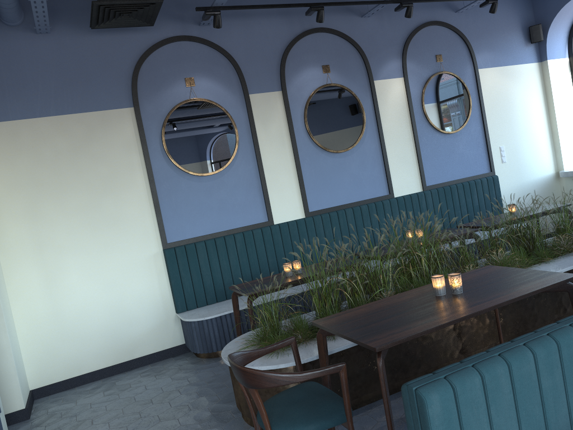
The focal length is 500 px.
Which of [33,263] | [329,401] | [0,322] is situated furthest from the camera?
[33,263]

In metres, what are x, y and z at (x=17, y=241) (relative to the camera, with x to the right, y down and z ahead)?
(-2.58, 0.25, 4.77)

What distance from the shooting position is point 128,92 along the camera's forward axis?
17.0 ft

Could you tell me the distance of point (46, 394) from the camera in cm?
483

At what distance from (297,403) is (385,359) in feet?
3.67

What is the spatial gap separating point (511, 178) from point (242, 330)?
470cm

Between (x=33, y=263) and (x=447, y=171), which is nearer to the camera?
(x=33, y=263)

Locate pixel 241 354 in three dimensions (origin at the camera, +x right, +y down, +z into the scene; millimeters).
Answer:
(-242, 746, 2664)

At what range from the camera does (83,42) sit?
5025mm

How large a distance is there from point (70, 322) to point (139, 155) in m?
1.82

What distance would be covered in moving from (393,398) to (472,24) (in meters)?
5.70

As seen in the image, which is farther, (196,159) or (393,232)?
(393,232)

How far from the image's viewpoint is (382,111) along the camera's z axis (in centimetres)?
643

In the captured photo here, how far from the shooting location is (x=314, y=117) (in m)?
6.02

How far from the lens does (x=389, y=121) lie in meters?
6.47

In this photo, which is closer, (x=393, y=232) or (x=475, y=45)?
(x=393, y=232)

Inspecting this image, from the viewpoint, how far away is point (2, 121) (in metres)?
4.73

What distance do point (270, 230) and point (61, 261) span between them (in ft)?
7.25

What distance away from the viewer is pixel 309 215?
5967 mm

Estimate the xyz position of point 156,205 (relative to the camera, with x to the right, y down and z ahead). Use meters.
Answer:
(-1.38, -0.10, 5.26)

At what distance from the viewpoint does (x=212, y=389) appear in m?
4.20

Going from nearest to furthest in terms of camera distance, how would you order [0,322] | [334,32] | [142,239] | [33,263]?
[0,322] → [33,263] → [142,239] → [334,32]

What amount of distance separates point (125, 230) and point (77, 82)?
5.14 ft
